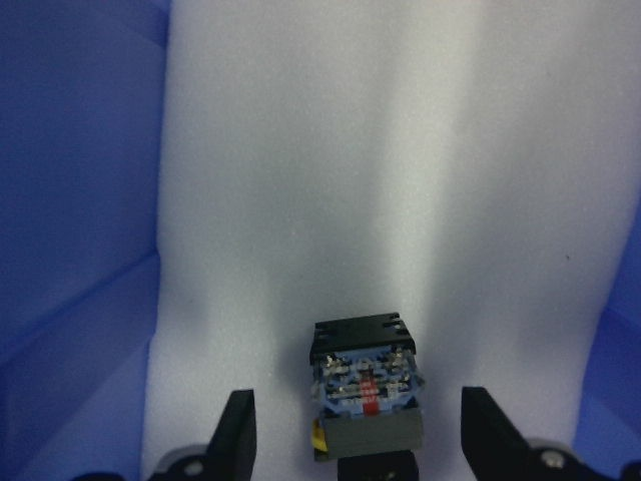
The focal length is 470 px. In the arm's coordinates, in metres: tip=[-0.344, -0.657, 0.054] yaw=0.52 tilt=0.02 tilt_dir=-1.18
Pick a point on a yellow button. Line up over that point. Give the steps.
Yellow button: at (318, 437)
Going straight down, the gripper lands at: (356, 408)
Gap right in the image ≈ -0.013 m
Gap up in the image ≈ -0.011 m
Image right, in the arm's axes = (cos(yaw), sin(yaw)) = (cos(0.52), sin(0.52)) = (0.868, 0.497)
Image up, in the arm's axes = (-sin(yaw), cos(yaw)) = (-0.497, 0.868)
Move = gap right × image right + gap up × image up = -0.013 × (0.868, 0.497) + (-0.011) × (-0.497, 0.868) = (-0.006, -0.016) m
Goal = tip + move = (-0.344, -0.657) + (-0.006, -0.016) = (-0.350, -0.673) m
Length of the move = √((-0.006)² + (-0.016)²) = 0.017 m
Lined up already (within 0.02 m)? 0.017 < 0.02, so yes
